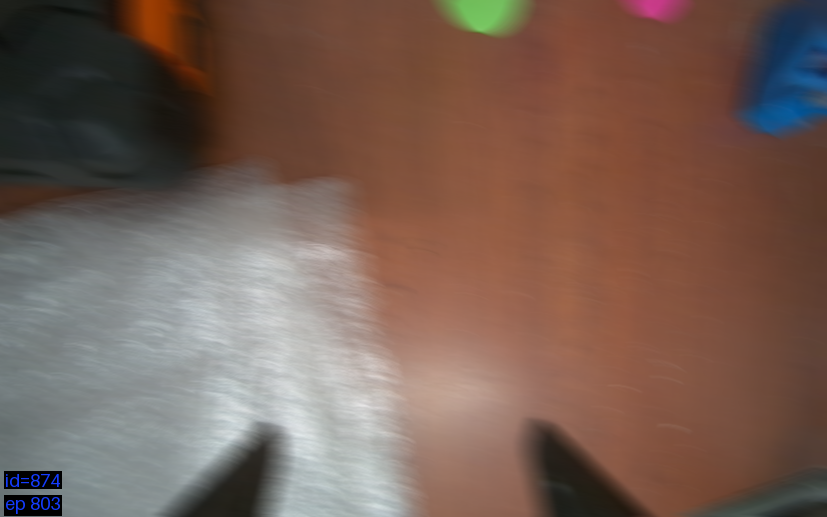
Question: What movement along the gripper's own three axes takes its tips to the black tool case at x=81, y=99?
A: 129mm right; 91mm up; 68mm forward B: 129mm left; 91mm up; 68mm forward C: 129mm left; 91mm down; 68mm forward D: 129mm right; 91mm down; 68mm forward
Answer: B: 129mm left; 91mm up; 68mm forward

